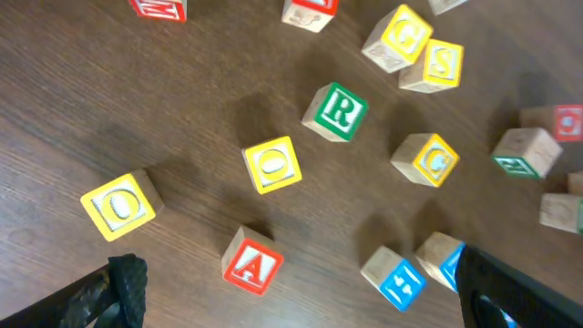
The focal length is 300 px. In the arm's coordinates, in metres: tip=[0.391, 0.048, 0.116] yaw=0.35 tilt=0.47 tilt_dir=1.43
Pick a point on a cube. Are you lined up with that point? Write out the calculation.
Cube: pixel (425, 158)
Spot straight below the gripper: (250, 202)
Offset right in the picture ≈ 0.125 m
Offset up in the picture ≈ 0.034 m
Picture right, in the arm's axes = (cos(yaw), sin(yaw)) = (cos(0.35), sin(0.35)) = (0.939, 0.343)
Picture up, in the arm's axes = (-sin(yaw), cos(yaw)) = (-0.343, 0.939)
Move = offset right × picture right + offset up × picture up = 0.125 × (0.939, 0.343) + 0.034 × (-0.343, 0.939) = (0.106, 0.075) m
Target = tip + move = (0.391, 0.048) + (0.106, 0.075) = (0.497, 0.123) m
Distance to move = √(0.106² + 0.075²) = 0.130 m
Lined up (within 0.02 m)? 0.130 ≥ 0.02, so no
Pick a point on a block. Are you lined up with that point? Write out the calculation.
Block: pixel (124, 203)
Spot straight below the gripper: (250, 202)
Offset right in the picture ≈ -0.076 m
Offset up in the picture ≈ 0.008 m
Picture right, in the arm's axes = (cos(yaw), sin(yaw)) = (cos(0.35), sin(0.35)) = (0.939, 0.343)
Picture up, in the arm's axes = (-sin(yaw), cos(yaw)) = (-0.343, 0.939)
Move = offset right × picture right + offset up × picture up = -0.076 × (0.939, 0.343) + 0.008 × (-0.343, 0.939) = (-0.074, -0.019) m
Target = tip + move = (0.391, 0.048) + (-0.074, -0.019) = (0.317, 0.029) m
Distance to move = √((-0.074)² + (-0.019)²) = 0.076 m
Lined up (within 0.02 m)? 0.076 ≥ 0.02, so no
